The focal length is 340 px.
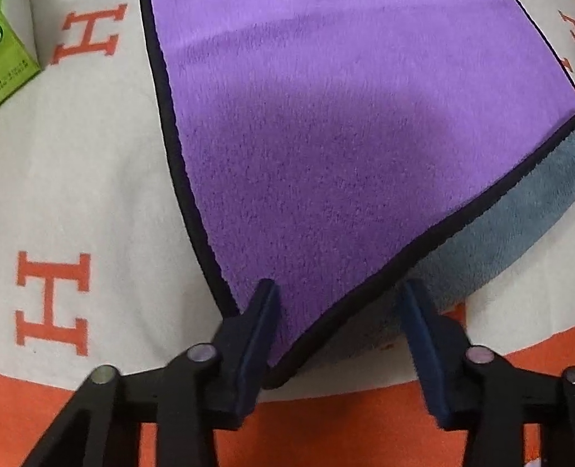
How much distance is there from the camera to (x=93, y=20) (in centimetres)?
15.6

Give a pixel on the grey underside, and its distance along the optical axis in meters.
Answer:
(505, 227), 0.144 meters

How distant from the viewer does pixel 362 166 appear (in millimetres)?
150

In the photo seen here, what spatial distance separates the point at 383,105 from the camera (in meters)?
0.157

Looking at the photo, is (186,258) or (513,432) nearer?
(513,432)

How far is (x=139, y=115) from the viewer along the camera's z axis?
14.8cm

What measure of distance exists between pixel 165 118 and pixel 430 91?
0.449ft

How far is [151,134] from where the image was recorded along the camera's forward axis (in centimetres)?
14.7

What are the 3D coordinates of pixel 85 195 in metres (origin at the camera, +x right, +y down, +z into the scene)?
(-0.095, -0.015, 0.139)

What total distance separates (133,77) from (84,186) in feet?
0.199

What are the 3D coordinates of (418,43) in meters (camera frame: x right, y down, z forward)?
(0.074, -0.111, 0.168)

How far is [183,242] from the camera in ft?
0.460

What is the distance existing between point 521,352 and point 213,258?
16.2 cm

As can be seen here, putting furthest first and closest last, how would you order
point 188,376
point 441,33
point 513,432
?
point 441,33 > point 188,376 > point 513,432

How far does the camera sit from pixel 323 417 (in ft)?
0.433

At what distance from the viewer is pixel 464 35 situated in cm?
17.5

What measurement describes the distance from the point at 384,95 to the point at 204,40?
9.8 centimetres

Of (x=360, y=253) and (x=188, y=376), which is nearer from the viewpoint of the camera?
(x=188, y=376)
